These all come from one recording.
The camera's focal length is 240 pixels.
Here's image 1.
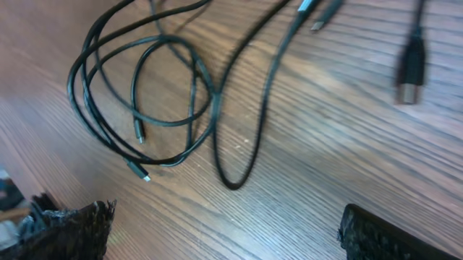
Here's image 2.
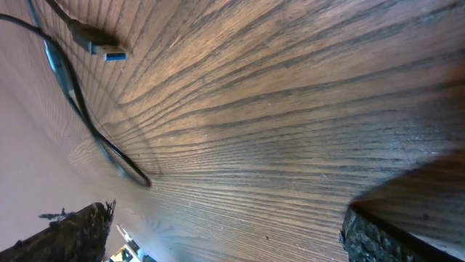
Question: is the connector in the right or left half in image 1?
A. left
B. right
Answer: A.

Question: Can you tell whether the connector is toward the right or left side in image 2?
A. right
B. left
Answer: B.

